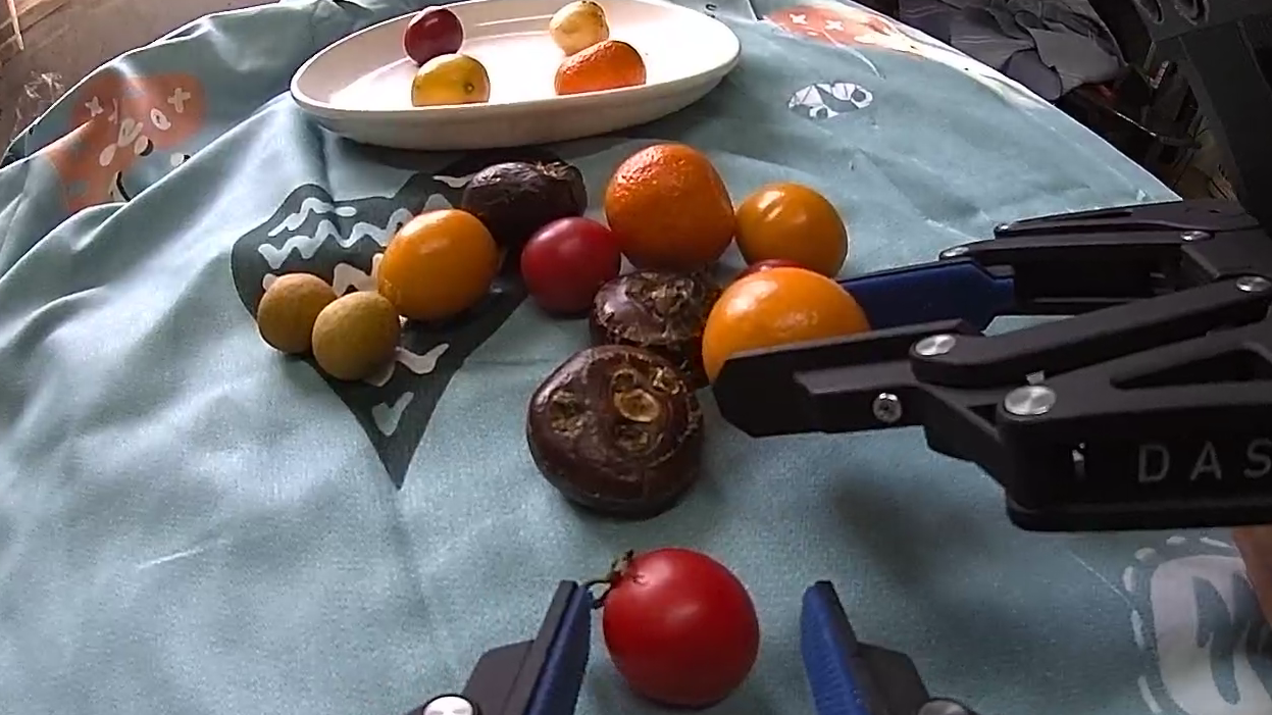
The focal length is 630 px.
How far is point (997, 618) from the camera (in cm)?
14.0
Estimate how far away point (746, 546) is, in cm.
14.9
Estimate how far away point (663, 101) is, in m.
0.252
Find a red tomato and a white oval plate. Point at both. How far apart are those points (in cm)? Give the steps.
Red tomato: pixel (681, 641), depth ≈ 10.9 cm
White oval plate: pixel (693, 86), depth ≈ 25.6 cm
Difference across the image ≈ 19.7 cm
Depth difference = 25.6 − 10.9 = 14.7 cm
Total distance = √(difference across the image² + depth difference²) = √(19.7² + 14.7²) = 24.6 cm
